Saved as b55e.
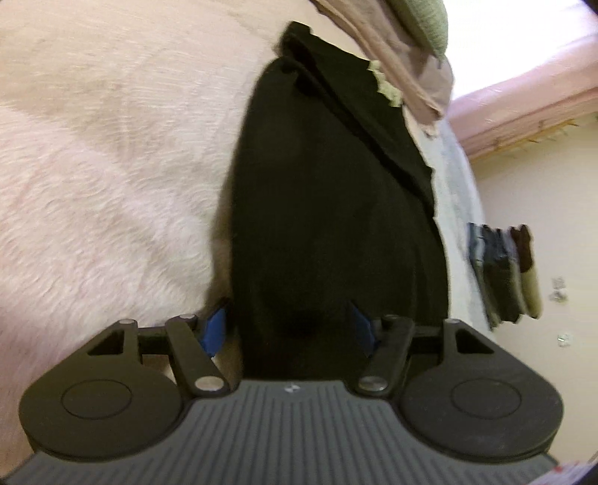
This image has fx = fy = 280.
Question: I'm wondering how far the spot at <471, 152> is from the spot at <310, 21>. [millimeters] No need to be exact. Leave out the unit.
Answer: 2106

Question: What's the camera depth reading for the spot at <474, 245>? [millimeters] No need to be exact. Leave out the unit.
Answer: 801

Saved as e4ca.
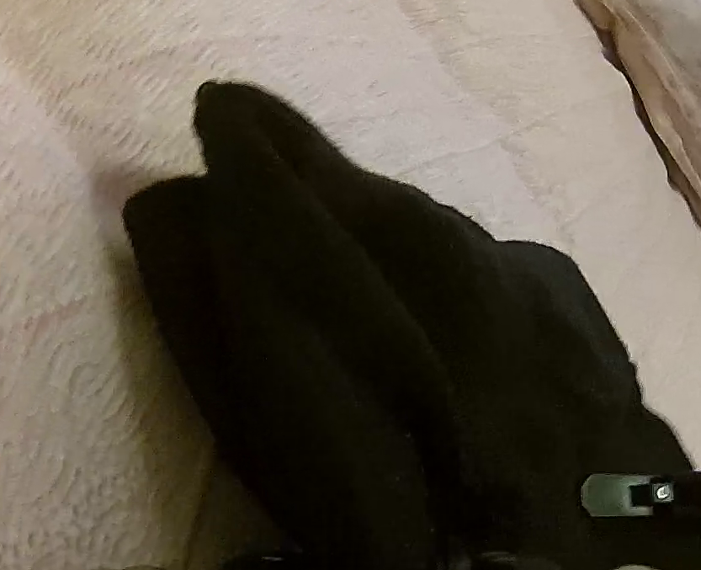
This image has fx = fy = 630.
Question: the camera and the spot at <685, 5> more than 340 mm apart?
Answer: Yes

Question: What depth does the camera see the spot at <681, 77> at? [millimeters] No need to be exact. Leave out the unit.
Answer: 643

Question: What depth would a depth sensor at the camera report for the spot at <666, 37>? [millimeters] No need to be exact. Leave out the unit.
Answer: 641

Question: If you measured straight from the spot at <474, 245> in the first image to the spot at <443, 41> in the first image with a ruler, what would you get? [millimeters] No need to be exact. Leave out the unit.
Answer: 649

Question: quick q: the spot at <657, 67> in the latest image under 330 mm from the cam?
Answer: No

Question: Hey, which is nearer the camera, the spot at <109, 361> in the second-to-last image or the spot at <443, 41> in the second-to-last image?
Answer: spot at <109, 361> in the second-to-last image

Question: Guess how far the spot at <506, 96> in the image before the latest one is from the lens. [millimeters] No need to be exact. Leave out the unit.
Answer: 1387

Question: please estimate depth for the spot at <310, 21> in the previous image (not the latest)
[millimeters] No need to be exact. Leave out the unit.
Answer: 408

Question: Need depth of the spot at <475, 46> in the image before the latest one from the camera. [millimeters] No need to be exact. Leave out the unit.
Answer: 1147

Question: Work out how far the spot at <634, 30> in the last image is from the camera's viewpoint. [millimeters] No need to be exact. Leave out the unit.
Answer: 646

